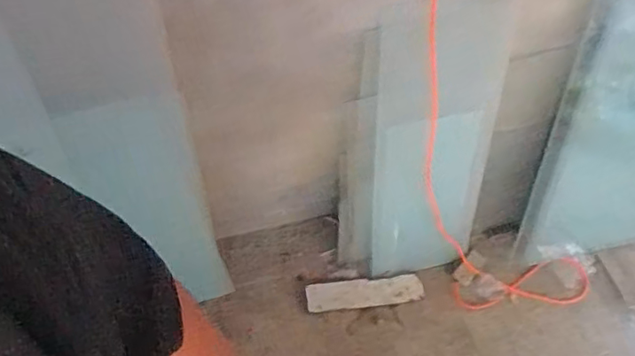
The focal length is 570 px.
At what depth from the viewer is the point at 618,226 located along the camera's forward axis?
2.057 m

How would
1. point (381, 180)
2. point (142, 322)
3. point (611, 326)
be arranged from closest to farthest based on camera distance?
point (142, 322) < point (381, 180) < point (611, 326)

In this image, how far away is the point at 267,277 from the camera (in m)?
1.685

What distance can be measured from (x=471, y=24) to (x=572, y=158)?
1.372 m

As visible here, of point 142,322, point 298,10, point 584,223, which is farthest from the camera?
point 584,223

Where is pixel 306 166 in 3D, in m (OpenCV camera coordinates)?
(-0.029, -0.029, 1.472)

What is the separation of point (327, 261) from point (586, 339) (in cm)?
76.8

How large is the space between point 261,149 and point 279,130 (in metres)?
0.077

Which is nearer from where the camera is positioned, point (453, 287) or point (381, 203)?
point (381, 203)

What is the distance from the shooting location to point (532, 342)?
158.8cm

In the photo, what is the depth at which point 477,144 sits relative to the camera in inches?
55.41

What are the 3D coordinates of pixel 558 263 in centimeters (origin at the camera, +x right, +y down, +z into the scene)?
(72.6, 25.8, 170.6)

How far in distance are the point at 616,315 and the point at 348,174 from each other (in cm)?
90.8

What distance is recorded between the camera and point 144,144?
109.7cm

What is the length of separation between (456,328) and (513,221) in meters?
0.383

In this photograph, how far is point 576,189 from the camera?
223.5 centimetres

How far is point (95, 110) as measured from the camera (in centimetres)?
101.8

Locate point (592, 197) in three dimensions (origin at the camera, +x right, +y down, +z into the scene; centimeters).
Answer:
(105.9, 7.3, 217.6)

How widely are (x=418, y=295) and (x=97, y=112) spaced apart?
104.7cm

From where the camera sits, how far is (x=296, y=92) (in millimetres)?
1232

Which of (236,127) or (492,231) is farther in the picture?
(492,231)

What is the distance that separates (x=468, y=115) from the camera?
4.409 ft

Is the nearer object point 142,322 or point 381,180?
point 142,322
